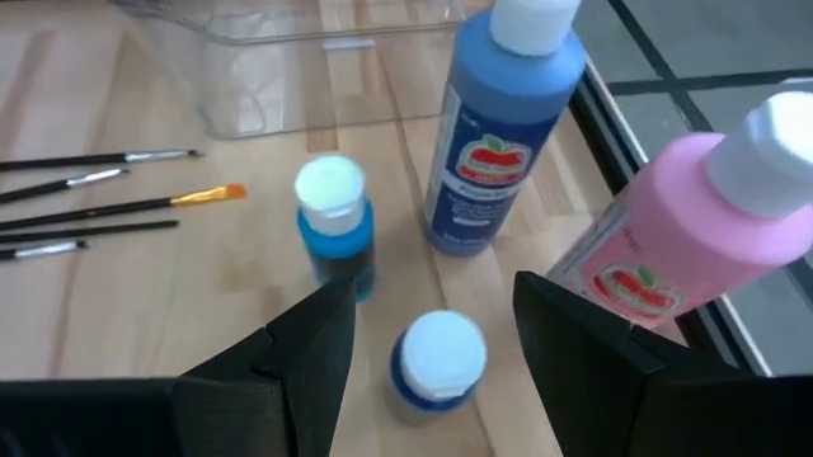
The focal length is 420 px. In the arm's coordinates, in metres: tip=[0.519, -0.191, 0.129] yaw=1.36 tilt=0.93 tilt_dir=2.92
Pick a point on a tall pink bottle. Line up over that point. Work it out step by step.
Tall pink bottle: at (706, 222)
Where the gripper would land: (434, 334)
Offset right in the picture ≈ 0.077 m
Offset up in the picture ≈ 0.022 m
Picture right, in the arm's axes = (cos(yaw), sin(yaw)) = (cos(1.36), sin(1.36)) = (0.209, 0.978)
Picture up, in the arm's axes = (-sin(yaw), cos(yaw)) = (-0.978, 0.209)
Move = offset right × picture right + offset up × picture up = 0.077 × (0.209, 0.978) + 0.022 × (-0.978, 0.209) = (-0.005, 0.080) m
Target = tip + move = (0.519, -0.191) + (-0.005, 0.080) = (0.514, -0.111) m
Length of the move = √((-0.005)² + 0.080²) = 0.080 m
Lined up before moving (within 0.02 m)? 0.080 ≥ 0.02, so no
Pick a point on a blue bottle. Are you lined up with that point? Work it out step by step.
Blue bottle: at (517, 57)
Where the gripper would land: (434, 334)
Offset right in the picture ≈ 0.029 m
Offset up in the picture ≈ 0.085 m
Picture right, in the arm's axes = (cos(yaw), sin(yaw)) = (cos(1.36), sin(1.36)) = (0.209, 0.978)
Picture up, in the arm's axes = (-sin(yaw), cos(yaw)) = (-0.978, 0.209)
Move = offset right × picture right + offset up × picture up = 0.029 × (0.209, 0.978) + 0.085 × (-0.978, 0.209) = (-0.077, 0.046) m
Target = tip + move = (0.519, -0.191) + (-0.077, 0.046) = (0.442, -0.145) m
Length of the move = √((-0.077)² + 0.046²) = 0.090 m
Lined up (within 0.02 m)? 0.090 ≥ 0.02, so no
